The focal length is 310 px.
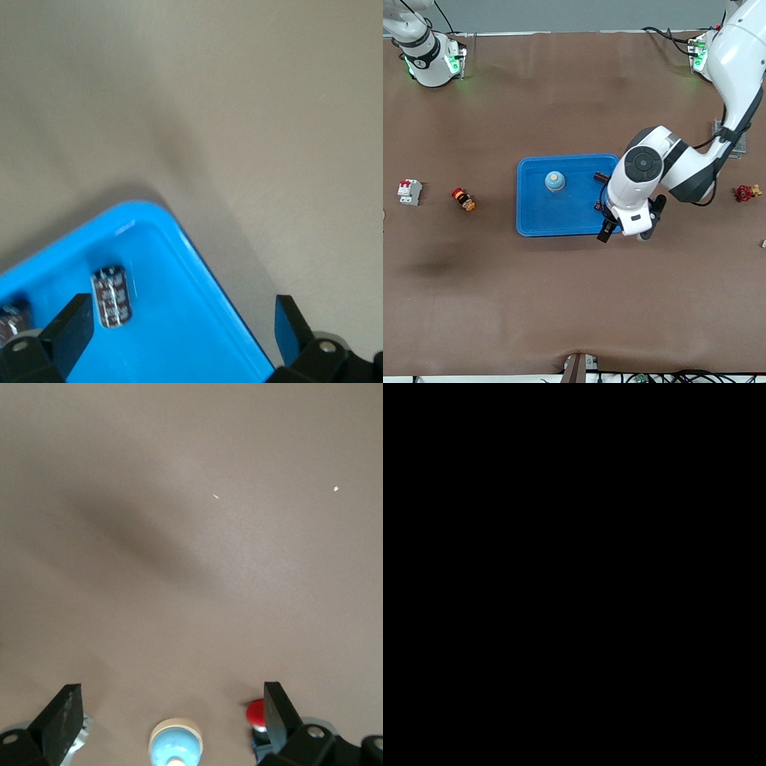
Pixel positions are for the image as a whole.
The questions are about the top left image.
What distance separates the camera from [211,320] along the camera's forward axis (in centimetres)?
29.6

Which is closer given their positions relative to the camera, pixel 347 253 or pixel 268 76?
pixel 268 76

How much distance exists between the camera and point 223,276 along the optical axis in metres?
0.291

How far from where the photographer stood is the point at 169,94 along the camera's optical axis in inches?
10.15

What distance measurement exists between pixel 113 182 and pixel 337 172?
0.659 ft

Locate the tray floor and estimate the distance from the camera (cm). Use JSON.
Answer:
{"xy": [165, 311], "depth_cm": 29.2}

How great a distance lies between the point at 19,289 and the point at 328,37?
0.330m

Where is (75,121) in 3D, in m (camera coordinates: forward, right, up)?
(0.260, -0.096, 0.058)

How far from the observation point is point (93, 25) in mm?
246

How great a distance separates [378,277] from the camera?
29.7 centimetres

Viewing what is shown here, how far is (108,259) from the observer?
0.280m

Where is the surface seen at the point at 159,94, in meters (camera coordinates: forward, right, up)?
(0.257, -0.027, 0.080)

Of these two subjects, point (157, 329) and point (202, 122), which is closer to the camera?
point (202, 122)

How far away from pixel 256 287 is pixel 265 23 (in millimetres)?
234

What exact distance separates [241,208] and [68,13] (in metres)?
0.212

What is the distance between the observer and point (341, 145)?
10.63 inches

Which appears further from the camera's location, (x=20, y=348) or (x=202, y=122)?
(x=202, y=122)

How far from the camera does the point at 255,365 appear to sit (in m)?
0.289
